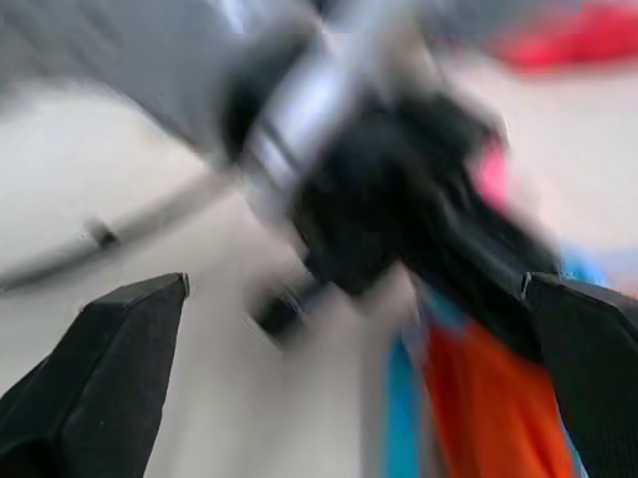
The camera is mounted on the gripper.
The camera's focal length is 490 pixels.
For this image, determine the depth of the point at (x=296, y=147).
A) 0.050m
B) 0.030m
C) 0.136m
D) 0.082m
C
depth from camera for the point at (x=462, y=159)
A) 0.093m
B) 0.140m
B
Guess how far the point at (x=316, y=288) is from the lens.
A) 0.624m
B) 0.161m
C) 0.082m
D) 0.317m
B
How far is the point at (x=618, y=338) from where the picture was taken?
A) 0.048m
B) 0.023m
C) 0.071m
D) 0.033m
C
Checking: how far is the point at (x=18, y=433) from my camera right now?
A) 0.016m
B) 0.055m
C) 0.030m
B
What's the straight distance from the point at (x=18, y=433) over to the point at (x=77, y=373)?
0.009m
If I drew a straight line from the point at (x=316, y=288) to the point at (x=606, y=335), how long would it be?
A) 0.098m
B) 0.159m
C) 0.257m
A
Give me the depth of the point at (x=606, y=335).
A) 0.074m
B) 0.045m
A
